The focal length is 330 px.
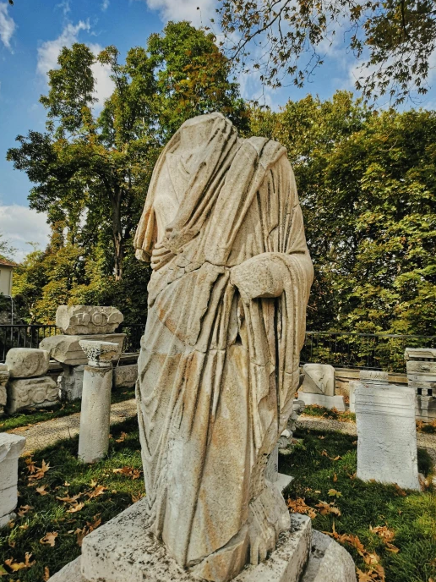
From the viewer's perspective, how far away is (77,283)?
13.8 meters

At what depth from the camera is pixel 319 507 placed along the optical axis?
3.56 meters

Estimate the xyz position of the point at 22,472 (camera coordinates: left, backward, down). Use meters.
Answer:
(2.36, -4.03, 2.19)

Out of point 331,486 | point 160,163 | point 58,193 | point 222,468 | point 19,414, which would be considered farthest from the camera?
point 58,193

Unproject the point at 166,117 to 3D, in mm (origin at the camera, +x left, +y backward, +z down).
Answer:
(1827, -11659, -6106)

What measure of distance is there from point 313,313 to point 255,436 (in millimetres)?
10167

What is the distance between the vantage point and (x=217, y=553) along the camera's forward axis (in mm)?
1294

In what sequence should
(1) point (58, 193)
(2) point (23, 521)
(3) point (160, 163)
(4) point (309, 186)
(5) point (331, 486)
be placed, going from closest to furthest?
(3) point (160, 163)
(2) point (23, 521)
(5) point (331, 486)
(4) point (309, 186)
(1) point (58, 193)

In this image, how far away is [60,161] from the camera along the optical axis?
13278 mm

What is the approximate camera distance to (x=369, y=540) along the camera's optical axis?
9.91 feet

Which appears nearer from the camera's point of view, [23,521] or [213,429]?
[213,429]

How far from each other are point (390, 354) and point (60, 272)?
40.1 ft

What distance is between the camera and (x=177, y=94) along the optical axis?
8.89 metres

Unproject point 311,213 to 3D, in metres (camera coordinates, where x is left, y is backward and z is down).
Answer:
(-3.28, -11.69, -2.72)

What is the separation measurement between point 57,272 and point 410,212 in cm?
1274

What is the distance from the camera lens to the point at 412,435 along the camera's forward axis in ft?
13.5

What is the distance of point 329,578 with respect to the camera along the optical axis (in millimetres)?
1527

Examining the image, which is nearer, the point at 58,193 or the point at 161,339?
the point at 161,339

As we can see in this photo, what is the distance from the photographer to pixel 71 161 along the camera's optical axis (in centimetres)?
1311

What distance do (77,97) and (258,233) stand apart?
1746 cm

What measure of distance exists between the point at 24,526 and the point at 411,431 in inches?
170

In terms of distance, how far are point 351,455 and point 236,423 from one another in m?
4.50

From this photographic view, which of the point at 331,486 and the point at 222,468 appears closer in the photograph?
the point at 222,468
